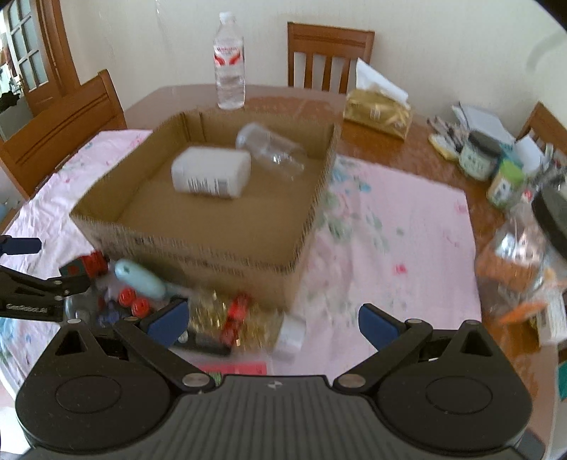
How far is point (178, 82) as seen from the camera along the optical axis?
1.285m

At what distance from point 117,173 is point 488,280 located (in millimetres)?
470

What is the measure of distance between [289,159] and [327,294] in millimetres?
166

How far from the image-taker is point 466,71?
0.784 metres

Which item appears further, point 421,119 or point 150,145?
point 421,119

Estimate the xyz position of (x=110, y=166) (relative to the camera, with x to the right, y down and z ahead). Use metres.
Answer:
(-0.300, -0.139, 0.401)

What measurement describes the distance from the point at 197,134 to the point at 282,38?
3.264 ft

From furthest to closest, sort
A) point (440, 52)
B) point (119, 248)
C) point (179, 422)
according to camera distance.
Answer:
point (440, 52), point (119, 248), point (179, 422)

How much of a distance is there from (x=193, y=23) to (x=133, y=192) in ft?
4.207

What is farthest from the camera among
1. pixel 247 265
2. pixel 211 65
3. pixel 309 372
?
pixel 211 65

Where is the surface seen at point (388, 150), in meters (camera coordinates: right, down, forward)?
(0.201, -0.164, 0.416)

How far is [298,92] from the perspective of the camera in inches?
22.60

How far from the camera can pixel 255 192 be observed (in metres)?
0.322

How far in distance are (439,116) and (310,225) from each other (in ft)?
4.285

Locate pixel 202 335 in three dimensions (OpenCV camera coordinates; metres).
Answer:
(-0.064, 0.083, 0.221)

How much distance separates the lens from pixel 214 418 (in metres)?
0.043

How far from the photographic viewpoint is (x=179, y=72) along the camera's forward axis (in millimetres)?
1227

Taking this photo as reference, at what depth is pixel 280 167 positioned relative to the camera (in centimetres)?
32.2

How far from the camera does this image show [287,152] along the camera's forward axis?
300 millimetres

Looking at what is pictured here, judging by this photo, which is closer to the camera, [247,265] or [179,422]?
[179,422]

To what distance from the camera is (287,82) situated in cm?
115.6

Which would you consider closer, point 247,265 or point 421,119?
point 247,265

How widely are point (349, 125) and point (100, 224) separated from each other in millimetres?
456
